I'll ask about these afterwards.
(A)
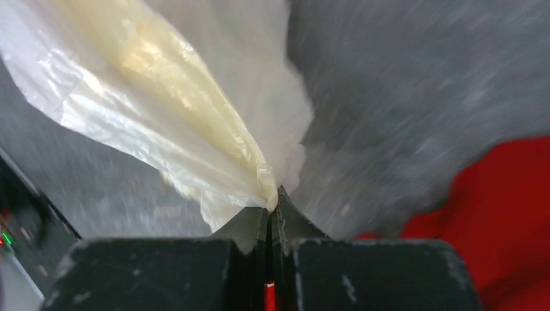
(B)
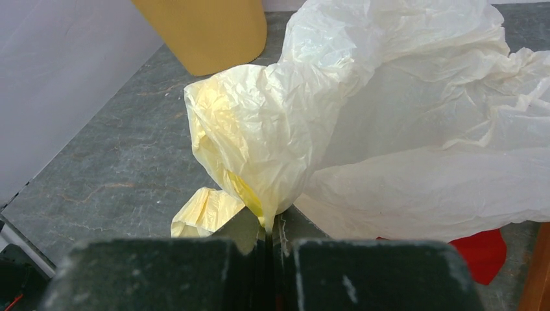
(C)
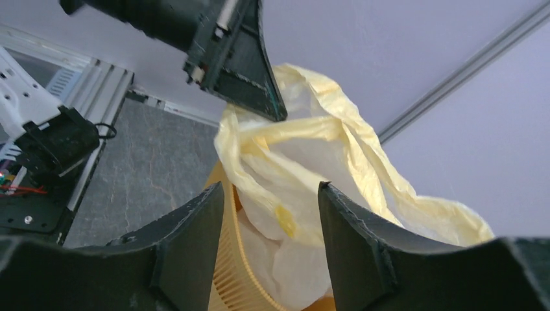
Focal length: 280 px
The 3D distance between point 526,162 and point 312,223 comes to 22.8 inches.
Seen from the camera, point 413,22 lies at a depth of 23.8 inches.
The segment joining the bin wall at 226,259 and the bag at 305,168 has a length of 5.0 inches.
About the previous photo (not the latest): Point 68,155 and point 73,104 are 6.9 inches apart.
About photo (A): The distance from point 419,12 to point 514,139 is 3.8 inches.
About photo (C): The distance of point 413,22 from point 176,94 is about 22.9 inches.
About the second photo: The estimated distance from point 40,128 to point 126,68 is 10.7 inches.
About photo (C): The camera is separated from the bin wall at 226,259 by 10.7 inches.
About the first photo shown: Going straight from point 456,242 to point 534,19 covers 5.2 inches.
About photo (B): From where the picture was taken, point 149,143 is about 22.0 inches away.
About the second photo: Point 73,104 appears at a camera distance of 28.2 inches.
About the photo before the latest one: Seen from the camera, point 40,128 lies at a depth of 26.4 inches.
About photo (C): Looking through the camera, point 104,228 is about 18.4 inches away.
